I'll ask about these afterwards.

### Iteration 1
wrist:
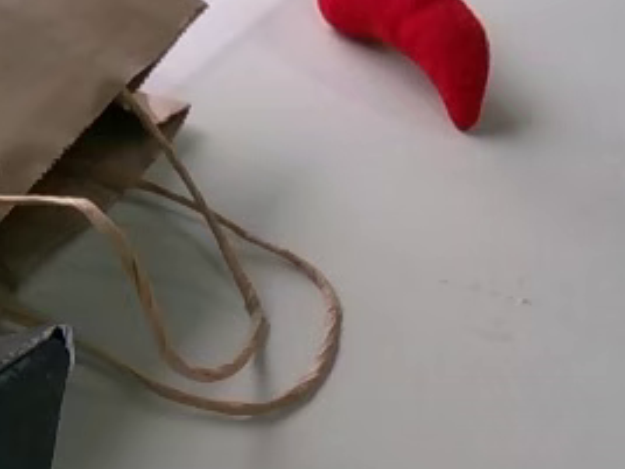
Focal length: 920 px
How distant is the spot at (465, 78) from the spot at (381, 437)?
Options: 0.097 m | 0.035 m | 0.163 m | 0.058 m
0.163 m

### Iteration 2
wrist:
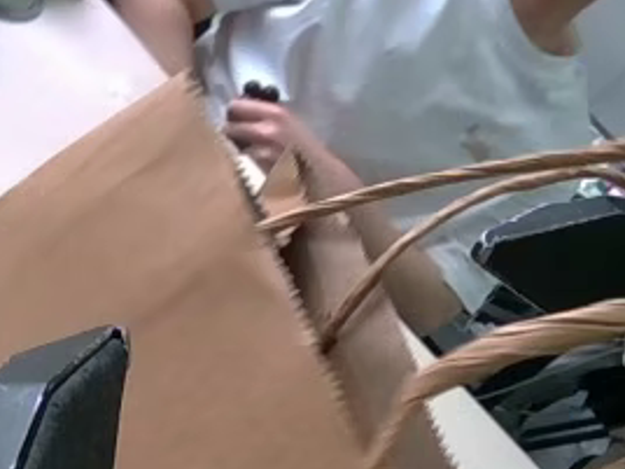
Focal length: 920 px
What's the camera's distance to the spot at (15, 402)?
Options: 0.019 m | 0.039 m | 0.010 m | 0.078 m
0.078 m
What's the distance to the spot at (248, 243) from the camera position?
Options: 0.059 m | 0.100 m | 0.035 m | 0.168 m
0.168 m
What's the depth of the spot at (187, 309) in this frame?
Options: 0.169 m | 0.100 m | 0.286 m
0.169 m

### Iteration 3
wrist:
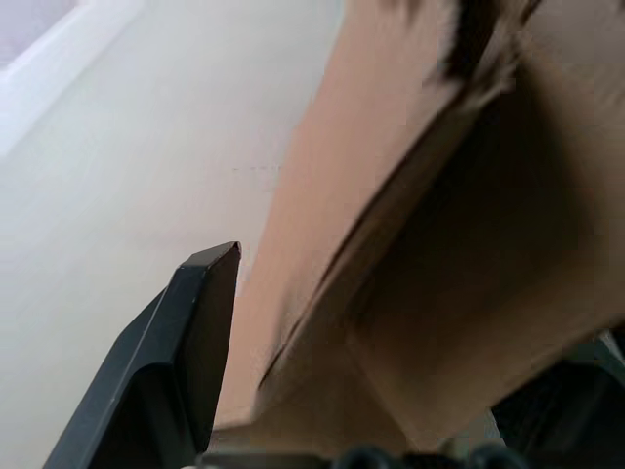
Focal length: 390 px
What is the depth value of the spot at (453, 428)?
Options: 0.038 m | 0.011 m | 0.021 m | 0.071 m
0.071 m
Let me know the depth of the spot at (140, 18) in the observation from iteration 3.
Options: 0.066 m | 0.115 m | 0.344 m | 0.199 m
0.344 m
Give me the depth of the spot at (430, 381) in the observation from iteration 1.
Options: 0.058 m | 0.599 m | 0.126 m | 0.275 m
0.275 m
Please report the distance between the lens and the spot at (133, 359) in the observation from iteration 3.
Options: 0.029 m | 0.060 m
0.060 m
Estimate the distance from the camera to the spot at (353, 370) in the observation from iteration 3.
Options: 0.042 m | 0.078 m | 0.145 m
0.078 m
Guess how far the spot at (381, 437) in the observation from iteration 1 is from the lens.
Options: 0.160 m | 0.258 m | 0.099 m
0.258 m
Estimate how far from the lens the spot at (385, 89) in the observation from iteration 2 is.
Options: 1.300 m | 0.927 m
0.927 m
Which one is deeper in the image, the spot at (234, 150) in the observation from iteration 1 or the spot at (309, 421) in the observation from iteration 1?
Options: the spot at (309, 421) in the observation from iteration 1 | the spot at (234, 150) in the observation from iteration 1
the spot at (234, 150) in the observation from iteration 1
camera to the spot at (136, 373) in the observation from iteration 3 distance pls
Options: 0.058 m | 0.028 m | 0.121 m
0.058 m
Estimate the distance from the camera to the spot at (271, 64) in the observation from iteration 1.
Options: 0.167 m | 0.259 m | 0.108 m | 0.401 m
0.401 m
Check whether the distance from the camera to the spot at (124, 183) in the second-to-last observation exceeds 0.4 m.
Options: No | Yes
No
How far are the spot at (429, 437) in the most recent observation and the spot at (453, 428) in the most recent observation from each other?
0.006 m.
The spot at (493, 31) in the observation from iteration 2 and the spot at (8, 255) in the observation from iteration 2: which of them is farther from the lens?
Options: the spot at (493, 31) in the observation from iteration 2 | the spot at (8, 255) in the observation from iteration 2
the spot at (493, 31) in the observation from iteration 2
